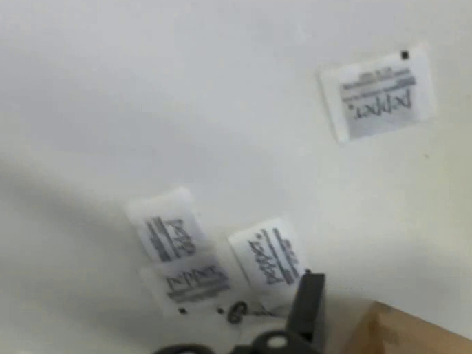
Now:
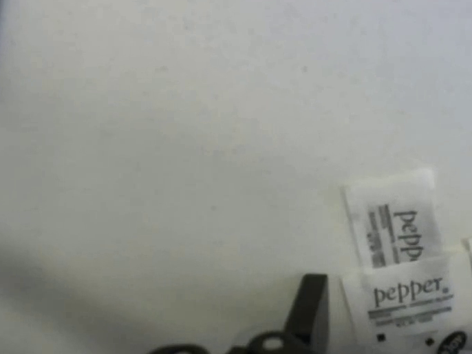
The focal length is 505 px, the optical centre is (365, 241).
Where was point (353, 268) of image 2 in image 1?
[146, 264]
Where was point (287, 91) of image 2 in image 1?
[61, 142]
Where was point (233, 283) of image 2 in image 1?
[58, 281]
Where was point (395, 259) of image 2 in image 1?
[177, 255]
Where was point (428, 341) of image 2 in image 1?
[219, 310]
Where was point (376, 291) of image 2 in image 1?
[168, 279]
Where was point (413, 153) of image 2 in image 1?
[169, 179]
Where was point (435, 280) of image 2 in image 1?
[210, 267]
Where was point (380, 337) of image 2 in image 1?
[182, 310]
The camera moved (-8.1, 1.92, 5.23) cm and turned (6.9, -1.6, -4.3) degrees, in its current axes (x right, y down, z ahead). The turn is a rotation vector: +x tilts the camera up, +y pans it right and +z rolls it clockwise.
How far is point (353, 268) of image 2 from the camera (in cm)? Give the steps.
In image 1: (146, 264)
Lens distortion: small
Without the rotation = (146, 264) rotated by (-6.9, 1.6, 4.3) degrees = (157, 309)
Shift in x = 157 - 353 = -196 px
Pixels from centre = 157 - 365 = -208 px
Depth = (focal length × move right - pixels from centre × move ahead) / shift = (505 × (-8.1) - (-208) × 5.23) / (-196) = (-4090.5 - (-1087.84)) / (-196) = -3002.66 / (-196) = 15.3 cm
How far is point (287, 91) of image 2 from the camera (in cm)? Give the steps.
In image 1: (61, 142)
Lens distortion: small
Without the rotation = (61, 142) rotated by (-6.9, 1.6, 4.3) degrees = (91, 184)
Shift in x = 91 - 287 = -196 px
Pixels from centre = 91 - 365 = -274 px
Depth = (focal length × move right - pixels from centre × move ahead) / shift = (505 × (-8.1) - (-274) × 5.23) / (-196) = (-4090.5 - (-1433.02)) / (-196) = -2657.48 / (-196) = 13.6 cm
